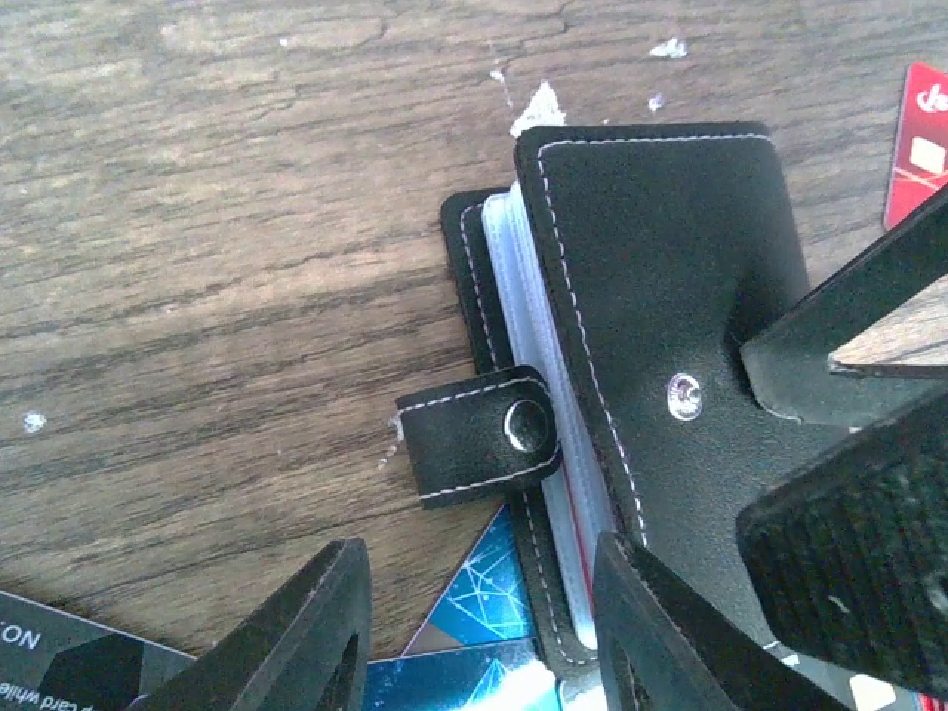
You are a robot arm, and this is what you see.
Q1. If I exchange the positions of the round metal snap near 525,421 and the card near 920,166, which way does the round metal snap travel in this photo, left or right?
A1. Right.

Q2. With only rightward moves allowed in the camera's view, which of the round metal snap or the card near 920,166 should be moved to close the gap between them?
A2. The round metal snap.

Q3. A caption banner slides in from one edge of the photo. From which edge, bottom or top, must it come to cover the round metal snap before the card near 920,166?
A3. Bottom.

Q4. Is it false that the round metal snap is closer to the camera than the card near 920,166?
A4. No.

Q5. If a second camera were placed far out along the first camera's view direction, facing back at it, which object would it see as closer, the round metal snap or the card near 920,166?
A5. The card.

